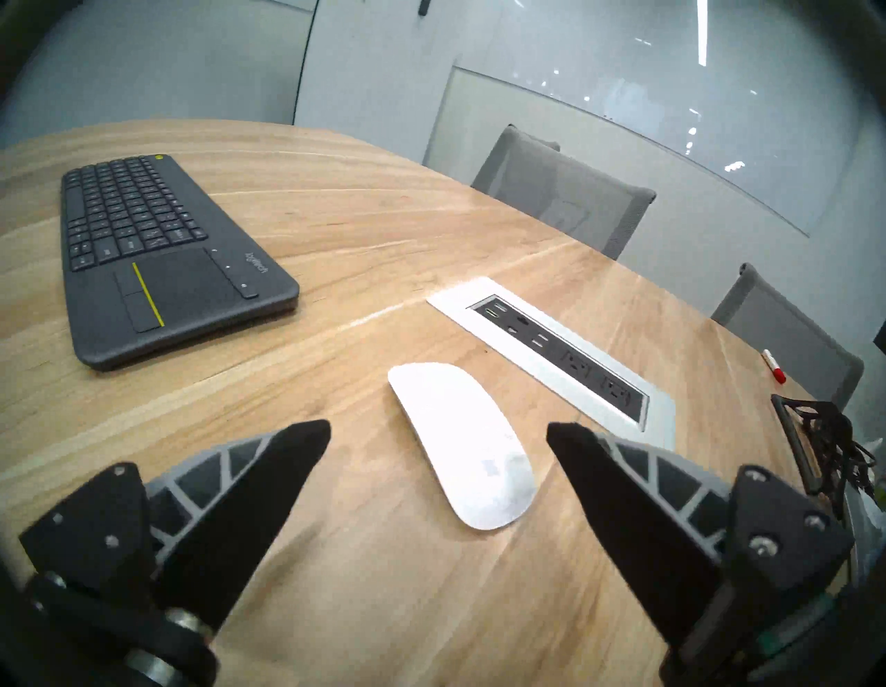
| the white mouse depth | 17.2 cm. |
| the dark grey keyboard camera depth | 24.0 cm. |
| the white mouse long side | 10.8 cm. |
